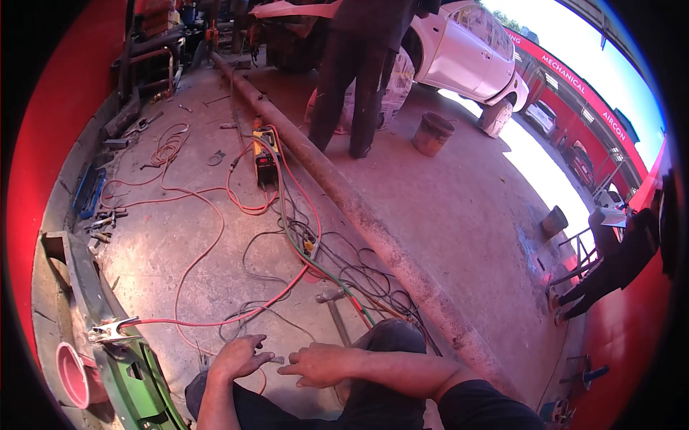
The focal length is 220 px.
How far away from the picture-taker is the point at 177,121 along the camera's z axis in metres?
1.259

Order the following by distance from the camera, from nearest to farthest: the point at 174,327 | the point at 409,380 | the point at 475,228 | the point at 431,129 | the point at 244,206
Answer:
1. the point at 409,380
2. the point at 174,327
3. the point at 244,206
4. the point at 475,228
5. the point at 431,129

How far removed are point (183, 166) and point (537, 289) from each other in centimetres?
268.3

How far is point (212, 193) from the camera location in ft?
3.282

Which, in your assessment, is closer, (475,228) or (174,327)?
(174,327)

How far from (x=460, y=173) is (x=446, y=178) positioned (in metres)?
0.279

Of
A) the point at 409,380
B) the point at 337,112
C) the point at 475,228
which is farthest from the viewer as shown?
the point at 475,228

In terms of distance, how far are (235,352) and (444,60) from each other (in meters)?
2.344

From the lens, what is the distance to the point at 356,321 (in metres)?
0.829

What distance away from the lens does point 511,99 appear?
228.3 cm

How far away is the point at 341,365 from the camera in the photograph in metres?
0.311

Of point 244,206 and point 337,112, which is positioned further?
point 337,112

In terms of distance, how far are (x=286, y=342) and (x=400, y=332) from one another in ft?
1.653

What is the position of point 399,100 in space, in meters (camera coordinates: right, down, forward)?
(0.480, -1.031, 1.577)

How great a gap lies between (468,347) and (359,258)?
2.065ft

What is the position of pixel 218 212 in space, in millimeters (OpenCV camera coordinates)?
(-602, -54, 949)

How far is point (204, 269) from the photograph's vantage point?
0.774m

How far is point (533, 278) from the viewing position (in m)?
1.227

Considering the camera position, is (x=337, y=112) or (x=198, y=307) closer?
(x=198, y=307)

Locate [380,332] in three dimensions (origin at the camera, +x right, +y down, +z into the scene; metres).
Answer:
(0.082, 0.229, 0.418)

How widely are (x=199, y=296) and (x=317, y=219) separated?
26.05 inches

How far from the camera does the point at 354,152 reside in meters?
1.397

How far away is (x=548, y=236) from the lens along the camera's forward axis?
1623mm
